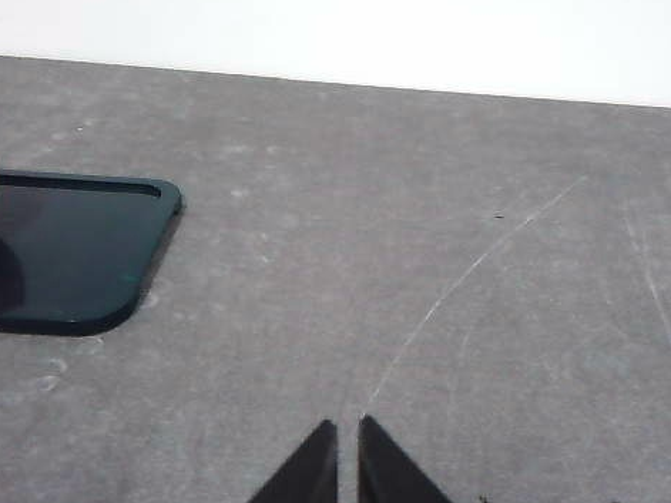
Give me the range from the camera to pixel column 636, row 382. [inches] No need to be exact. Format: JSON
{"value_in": 12}
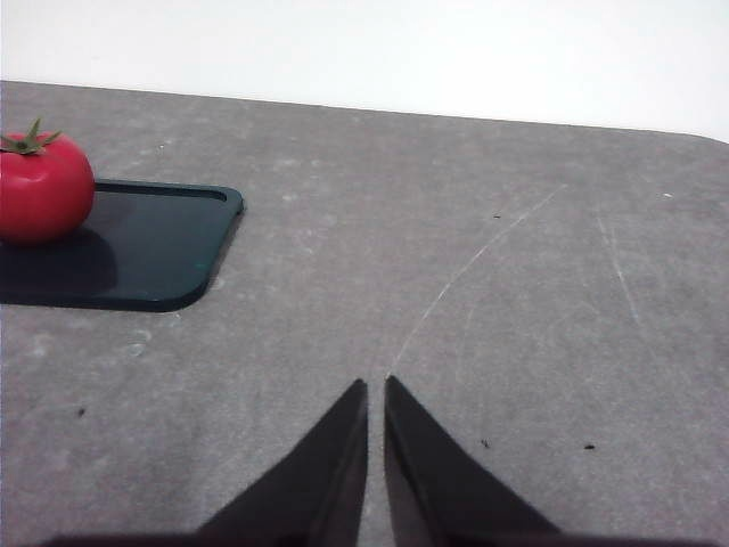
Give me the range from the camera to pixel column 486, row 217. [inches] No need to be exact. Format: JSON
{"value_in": 18}
